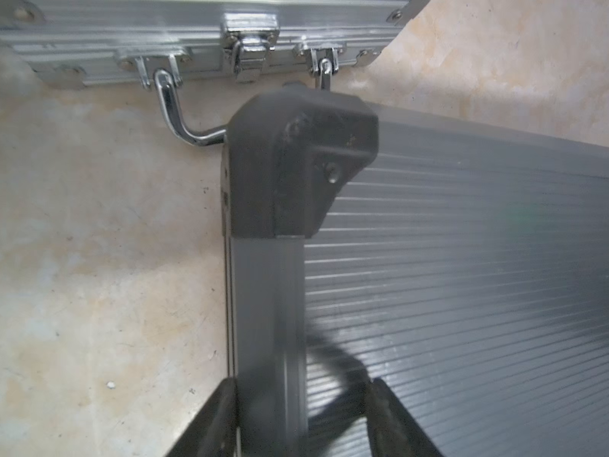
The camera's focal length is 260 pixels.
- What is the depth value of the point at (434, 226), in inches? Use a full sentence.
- Looking through the camera, the point at (434, 226) is about 4.3 in away.
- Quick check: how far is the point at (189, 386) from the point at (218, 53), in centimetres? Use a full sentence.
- Measured point to point, the point at (189, 386) and the point at (218, 53) are 18.1 cm apart.
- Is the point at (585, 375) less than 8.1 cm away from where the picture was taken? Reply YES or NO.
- NO
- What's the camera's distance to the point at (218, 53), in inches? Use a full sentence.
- Seen from the camera, the point at (218, 53) lies at a depth of 5.2 in.
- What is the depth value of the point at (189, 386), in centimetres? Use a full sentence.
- The point at (189, 386) is at a depth of 15.4 cm.
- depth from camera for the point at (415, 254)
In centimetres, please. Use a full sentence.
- The estimated depth of the point at (415, 254) from the camera is 10.3 cm.
